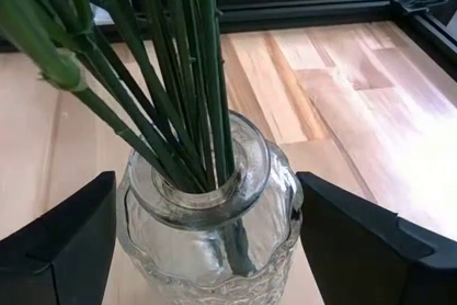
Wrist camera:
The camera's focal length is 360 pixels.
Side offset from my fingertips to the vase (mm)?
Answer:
Left by 3 millimeters.
